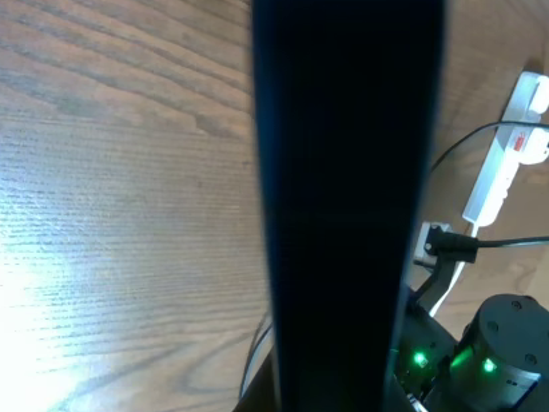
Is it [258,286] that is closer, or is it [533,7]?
[258,286]

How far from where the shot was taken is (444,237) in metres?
0.36

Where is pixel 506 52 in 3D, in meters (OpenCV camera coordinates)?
(0.269, -0.178, 0.470)

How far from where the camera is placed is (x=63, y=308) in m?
0.30

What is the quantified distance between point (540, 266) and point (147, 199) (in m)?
0.90

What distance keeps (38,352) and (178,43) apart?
21.9 cm

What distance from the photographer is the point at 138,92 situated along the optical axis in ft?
0.88

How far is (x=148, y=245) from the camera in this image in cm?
31.7

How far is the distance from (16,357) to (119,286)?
0.07 metres

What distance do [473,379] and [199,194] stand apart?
0.22 metres

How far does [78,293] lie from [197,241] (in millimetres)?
85

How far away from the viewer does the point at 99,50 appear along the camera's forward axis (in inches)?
9.68

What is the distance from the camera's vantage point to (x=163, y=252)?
0.33 m

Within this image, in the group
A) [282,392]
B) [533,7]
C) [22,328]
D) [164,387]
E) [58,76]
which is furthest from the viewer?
[533,7]

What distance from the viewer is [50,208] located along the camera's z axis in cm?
26.9

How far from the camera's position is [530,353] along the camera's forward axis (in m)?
0.24

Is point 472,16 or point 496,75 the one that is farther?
point 496,75

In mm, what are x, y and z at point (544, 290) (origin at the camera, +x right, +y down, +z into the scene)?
(586, 185, 878)

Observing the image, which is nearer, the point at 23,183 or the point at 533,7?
the point at 23,183

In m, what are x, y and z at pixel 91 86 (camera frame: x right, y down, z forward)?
(-0.100, -0.066, 0.252)

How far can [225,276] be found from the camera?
1.210 ft

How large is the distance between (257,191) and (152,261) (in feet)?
0.30

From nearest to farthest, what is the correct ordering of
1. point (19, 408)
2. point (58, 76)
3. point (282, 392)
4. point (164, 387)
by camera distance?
1. point (282, 392)
2. point (58, 76)
3. point (19, 408)
4. point (164, 387)
